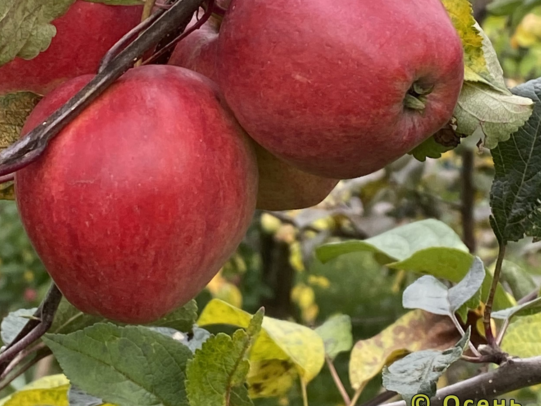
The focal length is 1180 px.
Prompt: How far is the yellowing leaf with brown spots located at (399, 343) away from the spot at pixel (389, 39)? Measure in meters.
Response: Somewhere around 0.214 m.

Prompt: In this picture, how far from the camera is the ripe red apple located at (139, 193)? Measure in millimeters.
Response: It's about 319 mm away.

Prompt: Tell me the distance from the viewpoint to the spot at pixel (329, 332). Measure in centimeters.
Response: 54.5 cm, roughly.

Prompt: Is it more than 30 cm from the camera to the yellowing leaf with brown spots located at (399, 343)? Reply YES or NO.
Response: YES

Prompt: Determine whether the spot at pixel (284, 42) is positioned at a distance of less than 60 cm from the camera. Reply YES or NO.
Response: YES

